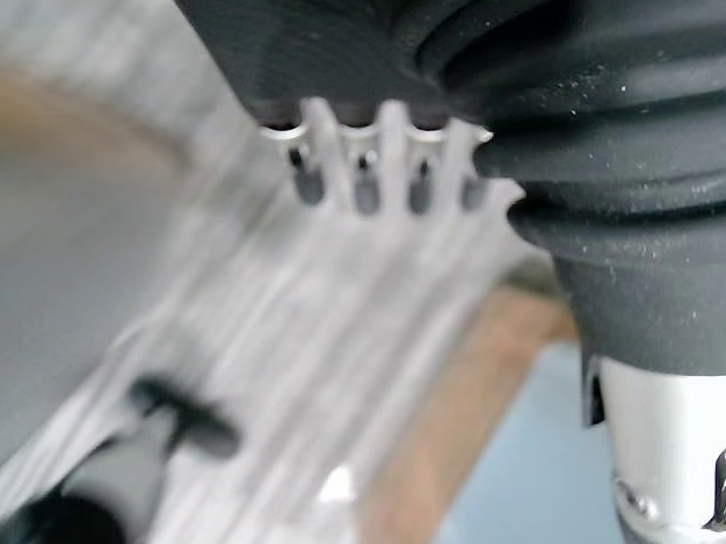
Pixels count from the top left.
Question: From point column 213, row 463, how far is point column 513, row 191?
[A] 13.8 inches
[B] 27.5 inches
[C] 6.9 inches
[D] 3.4 inches
Answer: B

Question: Estimate the distance between the camera and point column 438, row 381.
[A] 25.6 inches
[B] 40.8 inches
Answer: A

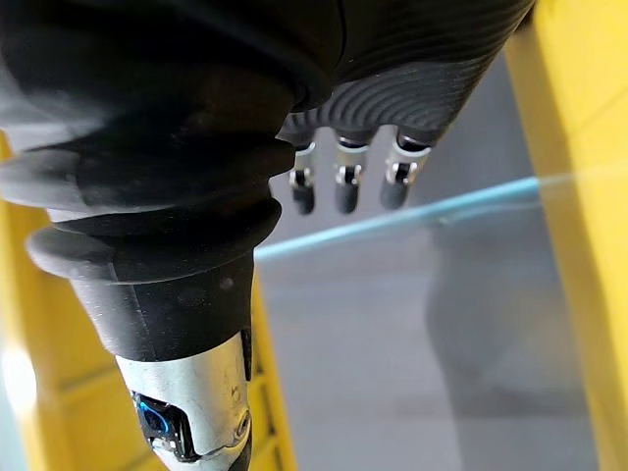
Question: From point column 108, row 106, how far is point column 157, row 73?
Answer: 0.3 inches

Question: Estimate the distance between the camera and point column 108, row 106.
[A] 1.6 inches
[B] 2.3 inches
[C] 1.1 inches
[D] 3.3 inches
Answer: A

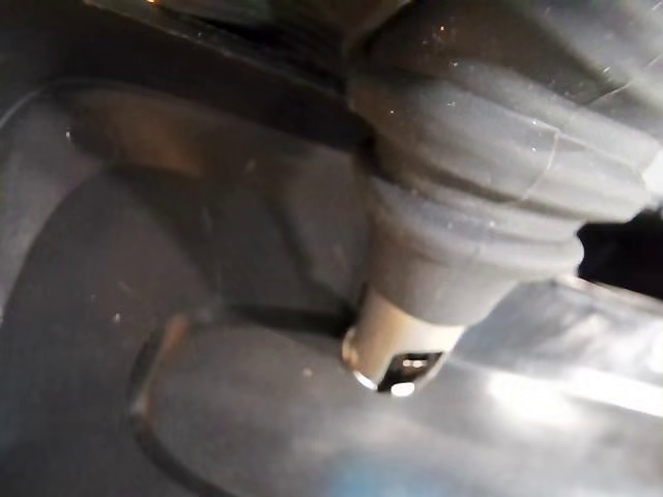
Question: From point column 50, row 174, how far is point column 92, row 34?
[A] 3.8 inches
[B] 2.5 inches
[C] 1.6 inches
Answer: C

Question: Estimate the distance between the camera and point column 66, row 396.
[A] 7.6 inches
[B] 3.6 inches
Answer: B

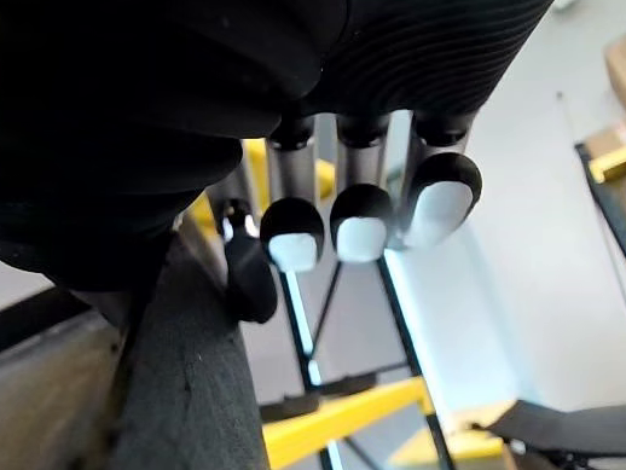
Question: From point column 241, row 445, how far is point column 381, row 150?
[A] 3.6 inches
[B] 2.0 inches
Answer: A

Question: Estimate the distance between the camera and point column 273, row 254.
[A] 7.3 inches
[B] 12.1 inches
[C] 4.4 inches
Answer: C

